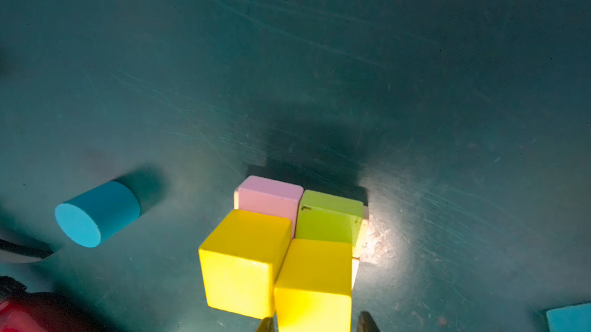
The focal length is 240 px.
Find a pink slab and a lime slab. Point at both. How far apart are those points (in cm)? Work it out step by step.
Pink slab: at (270, 197), depth ~ 11.0 cm
Lime slab: at (328, 218), depth ~ 10.9 cm
Difference across the image ~ 2.8 cm
Depth difference = 11.0 - 10.9 = 0.1 cm
Total distance = sqrt(difference across the image**2 + depth difference**2) = sqrt(2.8**2 + 0.1**2) = 2.8 cm
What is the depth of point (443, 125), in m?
0.111
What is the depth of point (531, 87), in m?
0.099
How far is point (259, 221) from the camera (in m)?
0.109
